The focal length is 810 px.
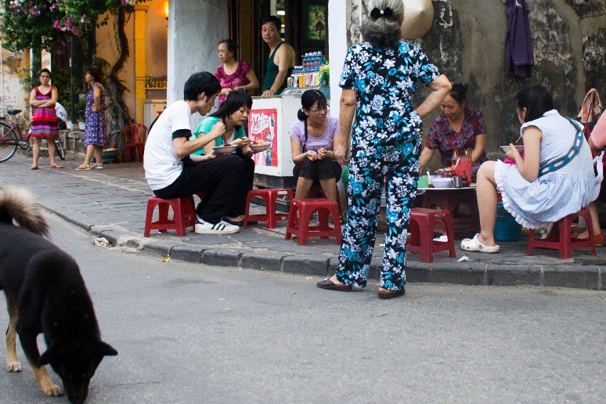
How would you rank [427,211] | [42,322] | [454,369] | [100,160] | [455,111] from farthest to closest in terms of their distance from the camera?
[100,160] > [455,111] > [427,211] > [454,369] > [42,322]

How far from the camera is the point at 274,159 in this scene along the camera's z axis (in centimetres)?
947

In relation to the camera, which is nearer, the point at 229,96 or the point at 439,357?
the point at 439,357

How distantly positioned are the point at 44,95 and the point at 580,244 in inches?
457

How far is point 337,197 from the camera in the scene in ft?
26.7

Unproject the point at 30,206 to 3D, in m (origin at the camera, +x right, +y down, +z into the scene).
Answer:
(-1.35, 0.02, 4.07)

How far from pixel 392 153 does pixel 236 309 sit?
1.49m

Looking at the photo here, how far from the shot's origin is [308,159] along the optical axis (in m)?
7.94

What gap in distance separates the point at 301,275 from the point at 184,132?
2077 millimetres

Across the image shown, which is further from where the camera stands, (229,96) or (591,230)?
(229,96)

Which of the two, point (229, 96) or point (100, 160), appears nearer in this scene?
point (229, 96)

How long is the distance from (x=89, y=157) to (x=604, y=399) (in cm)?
1319

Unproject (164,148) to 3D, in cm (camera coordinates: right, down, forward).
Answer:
(-134, -52, 787)

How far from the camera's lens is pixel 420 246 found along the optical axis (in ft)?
21.7

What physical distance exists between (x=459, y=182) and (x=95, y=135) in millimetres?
9775

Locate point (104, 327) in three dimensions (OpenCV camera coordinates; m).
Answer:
(-1.18, 0.75, 4.89)

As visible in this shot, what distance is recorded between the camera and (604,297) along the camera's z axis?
19.1 feet

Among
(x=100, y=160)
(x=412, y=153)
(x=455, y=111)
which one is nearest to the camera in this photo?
(x=412, y=153)

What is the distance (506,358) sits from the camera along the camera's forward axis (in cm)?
421

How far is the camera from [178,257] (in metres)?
7.25

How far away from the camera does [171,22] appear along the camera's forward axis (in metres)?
12.2

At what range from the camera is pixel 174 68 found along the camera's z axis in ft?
39.6

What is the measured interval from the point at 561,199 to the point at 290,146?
3.75 meters
